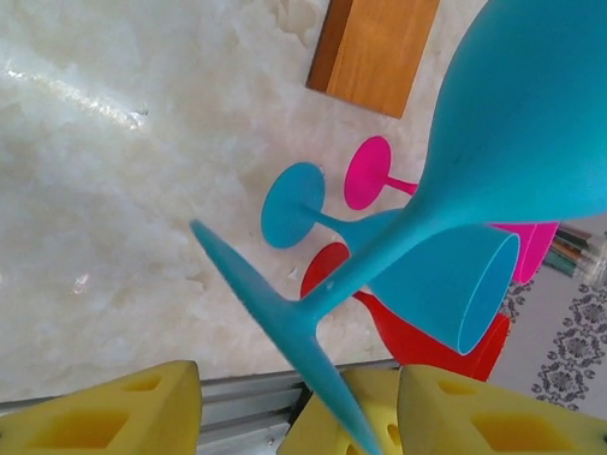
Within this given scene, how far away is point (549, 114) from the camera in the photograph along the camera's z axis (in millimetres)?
110

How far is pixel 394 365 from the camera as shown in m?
0.722

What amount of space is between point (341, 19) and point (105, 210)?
202 millimetres

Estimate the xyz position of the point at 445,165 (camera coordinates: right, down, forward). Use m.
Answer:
(0.037, -0.017, 0.125)

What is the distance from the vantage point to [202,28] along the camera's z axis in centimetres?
26.1

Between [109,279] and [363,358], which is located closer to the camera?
[109,279]

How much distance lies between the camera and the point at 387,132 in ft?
1.511

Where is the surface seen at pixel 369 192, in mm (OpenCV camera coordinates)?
(65, -35, 470)

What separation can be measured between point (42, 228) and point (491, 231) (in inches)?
9.80

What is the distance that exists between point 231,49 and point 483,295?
23.5 cm

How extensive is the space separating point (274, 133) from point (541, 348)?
0.660 m

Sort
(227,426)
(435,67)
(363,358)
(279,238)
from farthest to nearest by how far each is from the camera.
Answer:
(363,358) > (435,67) > (227,426) > (279,238)

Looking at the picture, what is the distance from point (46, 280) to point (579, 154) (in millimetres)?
248

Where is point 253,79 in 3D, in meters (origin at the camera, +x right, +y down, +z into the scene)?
(-0.033, -0.096, 0.304)

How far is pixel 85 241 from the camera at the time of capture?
257 millimetres

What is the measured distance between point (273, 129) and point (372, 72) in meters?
0.095

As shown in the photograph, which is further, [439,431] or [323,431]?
[323,431]

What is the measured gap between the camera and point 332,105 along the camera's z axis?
0.377m

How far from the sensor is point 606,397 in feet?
2.377

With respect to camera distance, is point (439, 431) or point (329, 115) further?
point (329, 115)

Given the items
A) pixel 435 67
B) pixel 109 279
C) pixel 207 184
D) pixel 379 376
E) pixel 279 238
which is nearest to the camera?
pixel 379 376

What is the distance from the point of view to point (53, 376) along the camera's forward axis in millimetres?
274

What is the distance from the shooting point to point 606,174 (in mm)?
113
